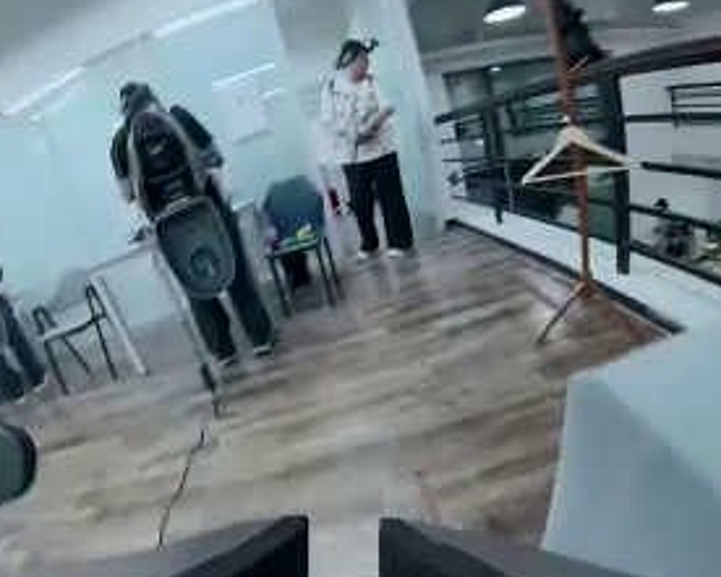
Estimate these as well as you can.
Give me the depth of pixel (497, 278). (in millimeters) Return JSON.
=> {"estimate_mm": 2150}
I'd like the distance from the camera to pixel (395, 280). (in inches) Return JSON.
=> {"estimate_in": 99.4}
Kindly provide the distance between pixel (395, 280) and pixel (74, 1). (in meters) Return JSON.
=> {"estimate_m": 3.533}
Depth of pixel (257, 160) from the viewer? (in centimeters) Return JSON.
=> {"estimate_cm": 314.0}
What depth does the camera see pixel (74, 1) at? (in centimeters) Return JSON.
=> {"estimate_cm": 249.2}
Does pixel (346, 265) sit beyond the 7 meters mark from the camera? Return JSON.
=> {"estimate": false}
